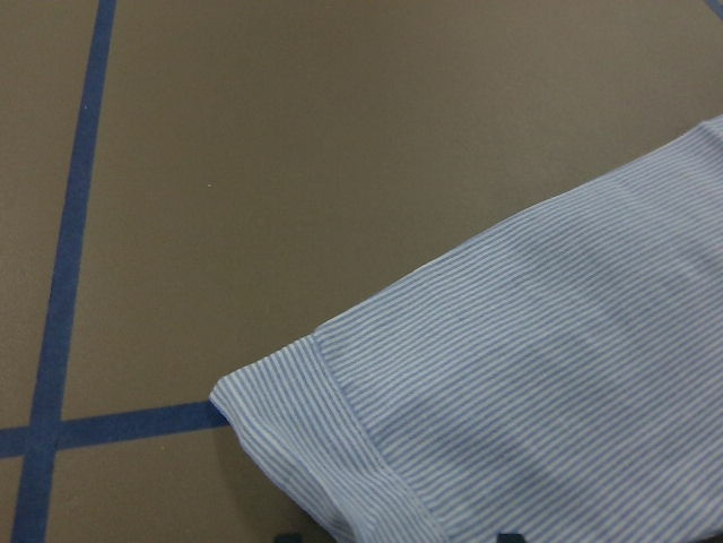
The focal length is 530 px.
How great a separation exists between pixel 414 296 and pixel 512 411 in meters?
0.057

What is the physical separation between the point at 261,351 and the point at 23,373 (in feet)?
0.273

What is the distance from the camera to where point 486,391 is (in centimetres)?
19.0

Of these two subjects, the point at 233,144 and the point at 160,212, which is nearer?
the point at 160,212

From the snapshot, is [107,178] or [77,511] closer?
[77,511]

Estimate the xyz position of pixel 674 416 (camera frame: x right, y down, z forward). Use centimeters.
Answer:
(11.4, 5.2, 19.2)

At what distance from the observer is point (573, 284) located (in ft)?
0.732

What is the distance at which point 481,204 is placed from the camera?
0.243 metres

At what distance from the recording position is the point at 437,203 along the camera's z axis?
0.794 ft

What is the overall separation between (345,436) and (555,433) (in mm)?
74

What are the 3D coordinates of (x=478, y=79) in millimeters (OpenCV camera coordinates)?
(65, -108, 293)

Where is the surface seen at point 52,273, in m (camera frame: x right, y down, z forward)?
(-0.123, -0.001, 0.208)

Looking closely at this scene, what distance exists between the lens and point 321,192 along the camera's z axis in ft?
0.787

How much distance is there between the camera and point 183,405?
0.183m

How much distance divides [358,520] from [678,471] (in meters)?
0.113

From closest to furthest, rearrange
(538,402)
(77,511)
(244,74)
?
1. (77,511)
2. (538,402)
3. (244,74)

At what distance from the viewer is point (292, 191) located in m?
0.239

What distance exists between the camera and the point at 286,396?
7.20 inches

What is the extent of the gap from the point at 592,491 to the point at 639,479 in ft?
0.061

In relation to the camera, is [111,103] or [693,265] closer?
[693,265]

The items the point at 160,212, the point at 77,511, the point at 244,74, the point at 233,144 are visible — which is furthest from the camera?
the point at 244,74

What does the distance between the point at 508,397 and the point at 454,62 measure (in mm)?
198

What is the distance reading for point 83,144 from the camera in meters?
0.246
